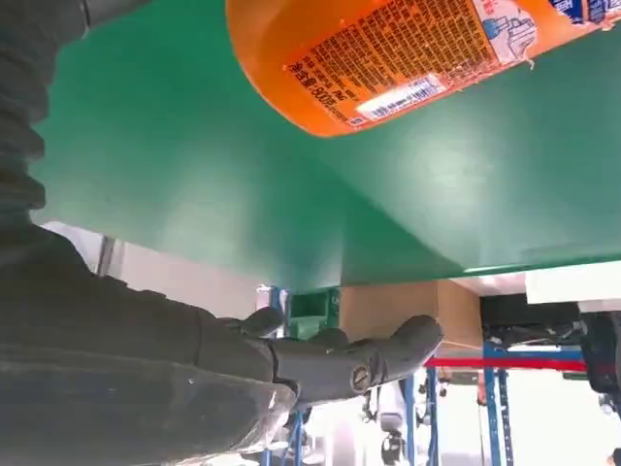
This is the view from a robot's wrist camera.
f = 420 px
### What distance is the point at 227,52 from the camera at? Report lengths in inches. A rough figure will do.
Approx. 9 inches

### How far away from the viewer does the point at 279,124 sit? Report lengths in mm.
Approx. 293 millimeters

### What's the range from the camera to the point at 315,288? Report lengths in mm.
Approx. 899 millimeters

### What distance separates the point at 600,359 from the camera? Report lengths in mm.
Approx. 1416 millimeters

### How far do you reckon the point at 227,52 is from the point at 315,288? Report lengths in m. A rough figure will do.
Approx. 0.71 meters

